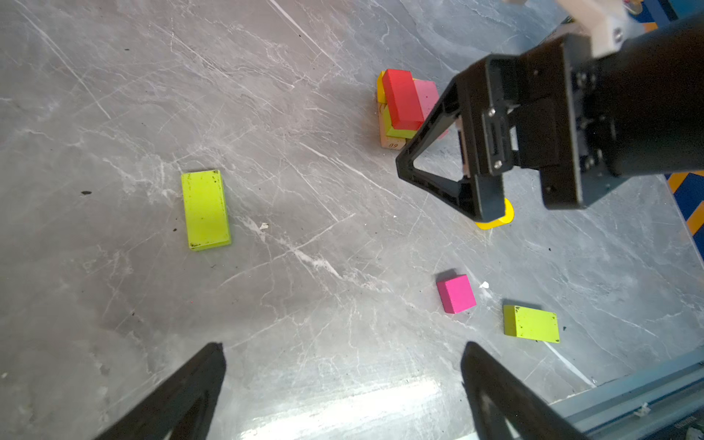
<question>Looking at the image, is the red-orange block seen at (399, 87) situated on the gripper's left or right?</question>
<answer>right</answer>
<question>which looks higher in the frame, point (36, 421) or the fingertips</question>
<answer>the fingertips</answer>
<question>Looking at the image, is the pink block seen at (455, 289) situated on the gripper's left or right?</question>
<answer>right</answer>
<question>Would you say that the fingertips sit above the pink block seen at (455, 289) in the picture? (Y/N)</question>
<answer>N</answer>
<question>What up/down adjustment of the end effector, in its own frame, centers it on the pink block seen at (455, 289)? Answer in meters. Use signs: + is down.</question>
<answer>0.089</answer>
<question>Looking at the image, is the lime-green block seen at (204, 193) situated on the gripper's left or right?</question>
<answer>left</answer>
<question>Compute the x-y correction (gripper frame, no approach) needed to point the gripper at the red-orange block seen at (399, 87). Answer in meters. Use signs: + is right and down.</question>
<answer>0.063, -0.083</answer>
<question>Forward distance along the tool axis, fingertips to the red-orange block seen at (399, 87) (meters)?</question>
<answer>0.228</answer>
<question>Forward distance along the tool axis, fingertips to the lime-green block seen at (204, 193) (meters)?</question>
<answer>0.134</answer>
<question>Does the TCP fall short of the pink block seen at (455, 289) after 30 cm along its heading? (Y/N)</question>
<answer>N</answer>
